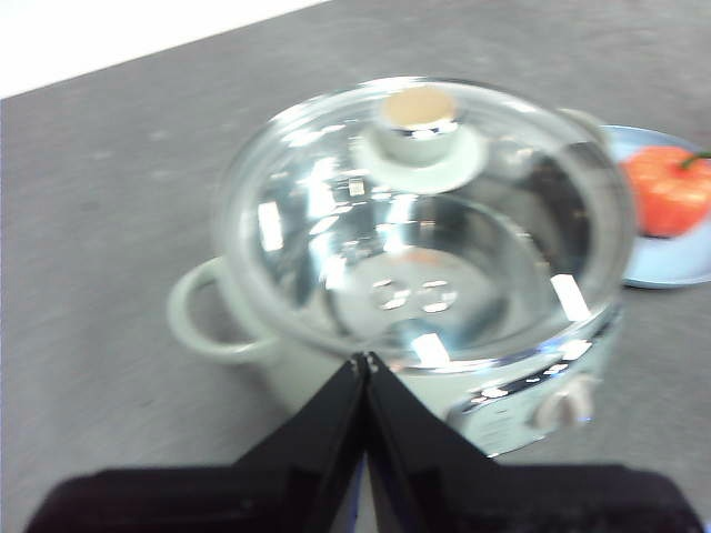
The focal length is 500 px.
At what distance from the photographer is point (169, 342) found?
41.2 cm

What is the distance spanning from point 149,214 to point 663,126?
54.9cm

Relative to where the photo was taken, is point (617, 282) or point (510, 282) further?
point (510, 282)

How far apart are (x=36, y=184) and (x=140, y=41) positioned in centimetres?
26.7

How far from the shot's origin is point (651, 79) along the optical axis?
0.601m

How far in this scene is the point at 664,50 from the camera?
0.640 metres

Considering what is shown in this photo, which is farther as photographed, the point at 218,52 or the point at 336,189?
the point at 218,52

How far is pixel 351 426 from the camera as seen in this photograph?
0.327 feet

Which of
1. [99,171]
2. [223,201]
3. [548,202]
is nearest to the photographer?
[223,201]

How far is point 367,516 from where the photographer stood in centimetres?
31.7

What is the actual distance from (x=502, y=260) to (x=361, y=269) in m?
0.112

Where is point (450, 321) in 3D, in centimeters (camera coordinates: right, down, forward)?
(6.4, 4.0, 37.4)

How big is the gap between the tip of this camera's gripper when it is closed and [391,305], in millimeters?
254

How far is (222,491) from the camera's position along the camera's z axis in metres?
0.054

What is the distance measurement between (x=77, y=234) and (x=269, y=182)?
268 mm

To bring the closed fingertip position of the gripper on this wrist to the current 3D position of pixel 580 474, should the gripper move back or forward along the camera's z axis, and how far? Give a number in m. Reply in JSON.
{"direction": "back", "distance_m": 0.077}

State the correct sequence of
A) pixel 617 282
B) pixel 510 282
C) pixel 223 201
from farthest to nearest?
1. pixel 510 282
2. pixel 223 201
3. pixel 617 282

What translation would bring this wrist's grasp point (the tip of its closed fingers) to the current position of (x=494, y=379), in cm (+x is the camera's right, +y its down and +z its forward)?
(6.1, 2.5, 10.1)

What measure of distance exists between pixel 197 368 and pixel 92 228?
0.211 metres

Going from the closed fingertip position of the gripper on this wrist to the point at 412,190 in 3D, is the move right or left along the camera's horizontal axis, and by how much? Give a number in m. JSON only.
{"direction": "right", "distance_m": 0.025}

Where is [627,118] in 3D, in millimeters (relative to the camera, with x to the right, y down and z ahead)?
(290, -164, 558)

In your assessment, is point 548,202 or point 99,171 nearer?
point 548,202

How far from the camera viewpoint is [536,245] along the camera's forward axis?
352 millimetres

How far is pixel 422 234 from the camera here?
0.407m

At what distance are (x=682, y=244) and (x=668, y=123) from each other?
7.45 inches

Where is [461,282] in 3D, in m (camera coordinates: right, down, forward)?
(0.076, 0.012, 0.394)

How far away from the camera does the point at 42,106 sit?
65.2 centimetres
